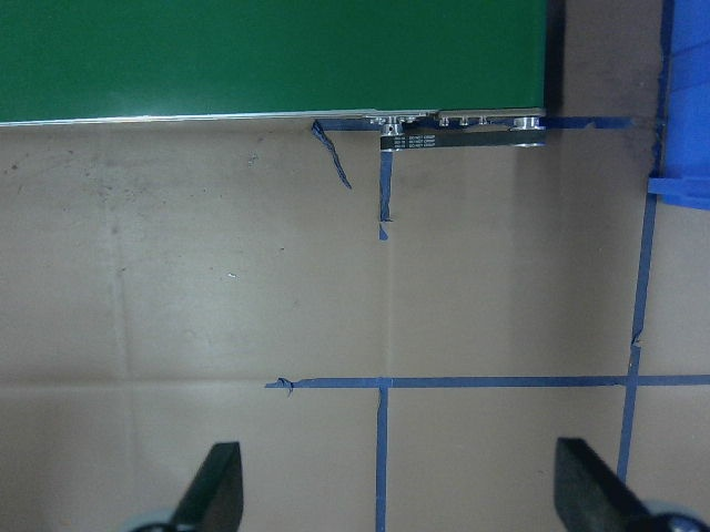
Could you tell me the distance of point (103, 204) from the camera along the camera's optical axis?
0.46 meters

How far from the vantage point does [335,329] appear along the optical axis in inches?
19.04

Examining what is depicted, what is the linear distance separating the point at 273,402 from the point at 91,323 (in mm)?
186

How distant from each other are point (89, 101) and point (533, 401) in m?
0.46

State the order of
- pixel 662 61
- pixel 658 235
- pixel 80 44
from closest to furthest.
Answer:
pixel 80 44, pixel 662 61, pixel 658 235

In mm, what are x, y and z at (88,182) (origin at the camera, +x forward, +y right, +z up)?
(459, -240, 75)

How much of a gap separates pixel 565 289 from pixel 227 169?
12.81 inches

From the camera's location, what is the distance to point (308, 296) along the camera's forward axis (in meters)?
0.48

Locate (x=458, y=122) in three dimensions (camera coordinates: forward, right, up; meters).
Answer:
(0.388, 0.076, 0.108)

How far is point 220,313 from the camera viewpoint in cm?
48.1

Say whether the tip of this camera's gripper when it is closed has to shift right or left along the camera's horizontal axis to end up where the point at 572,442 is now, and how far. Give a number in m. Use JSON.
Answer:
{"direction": "right", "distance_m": 0.046}

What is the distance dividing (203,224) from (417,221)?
19.3cm

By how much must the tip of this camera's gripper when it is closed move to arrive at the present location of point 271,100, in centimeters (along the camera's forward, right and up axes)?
(21.5, -7.4, 17.8)

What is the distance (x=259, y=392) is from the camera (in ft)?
1.63

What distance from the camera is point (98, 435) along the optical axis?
0.50m

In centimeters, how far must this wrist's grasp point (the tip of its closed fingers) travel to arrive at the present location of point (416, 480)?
38.7

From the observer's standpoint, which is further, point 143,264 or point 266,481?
point 266,481

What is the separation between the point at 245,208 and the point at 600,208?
318mm

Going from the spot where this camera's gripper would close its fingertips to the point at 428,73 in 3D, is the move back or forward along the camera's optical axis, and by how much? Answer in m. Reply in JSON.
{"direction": "forward", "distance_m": 0.213}

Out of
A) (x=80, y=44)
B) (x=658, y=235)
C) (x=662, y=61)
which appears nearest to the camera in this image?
(x=80, y=44)

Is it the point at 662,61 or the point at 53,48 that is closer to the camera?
the point at 53,48

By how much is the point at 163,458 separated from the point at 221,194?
0.877 feet

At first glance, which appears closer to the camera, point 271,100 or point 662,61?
point 271,100

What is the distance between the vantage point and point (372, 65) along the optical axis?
0.37 m

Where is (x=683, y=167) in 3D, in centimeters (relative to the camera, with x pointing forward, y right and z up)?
(42.3, 26.9, 8.1)

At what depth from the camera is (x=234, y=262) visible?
47.2cm

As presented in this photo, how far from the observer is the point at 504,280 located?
1.558ft
